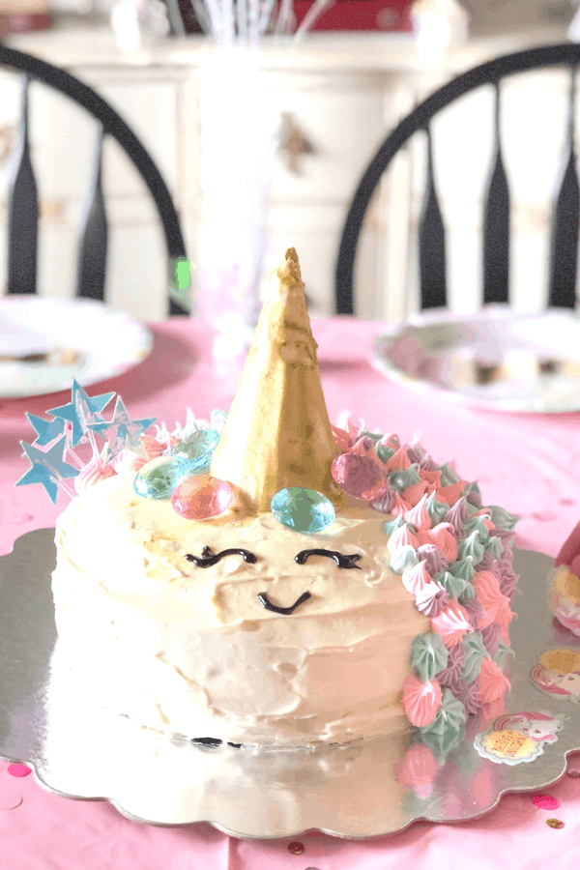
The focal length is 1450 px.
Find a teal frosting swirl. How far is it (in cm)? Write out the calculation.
Position in the image: (447, 723)
Edges: (439, 750), (454, 696)
Apparent size = √((454 - 439)² + (750 - 696)²) = 56 px
Actual size ≈ 2.6 cm
Distance = focal length × actual size / apparent size = 1450 × 2.6 / 56 = 67.3 cm
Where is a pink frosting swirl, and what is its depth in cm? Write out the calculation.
Position in the image: (420, 701)
Edges: (416, 677), (423, 727)
Apparent size = √((423 - 416)² + (727 - 677)²) = 50 px
Actual size ≈ 2.3 cm
Distance = focal length × actual size / apparent size = 1450 × 2.3 / 50 = 66.7 cm
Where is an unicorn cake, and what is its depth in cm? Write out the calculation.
Position in the image: (284, 569)
Edges: (60, 519), (508, 620)
Apparent size = √((508 - 60)² + (620 - 519)²) = 459 px
Actual size ≈ 20.7 cm
Distance = focal length × actual size / apparent size = 1450 × 20.7 / 459 = 65.4 cm
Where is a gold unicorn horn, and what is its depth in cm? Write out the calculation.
Position in the image: (278, 404)
Edges: (269, 508), (290, 247)
Apparent size = √((290 - 269)² + (508 - 247)²) = 262 px
Actual size ≈ 12.1 cm
Distance = focal length × actual size / apparent size = 1450 × 12.1 / 262 = 67.0 cm
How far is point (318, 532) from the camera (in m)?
0.653
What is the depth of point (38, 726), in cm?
65.3
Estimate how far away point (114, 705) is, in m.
0.662
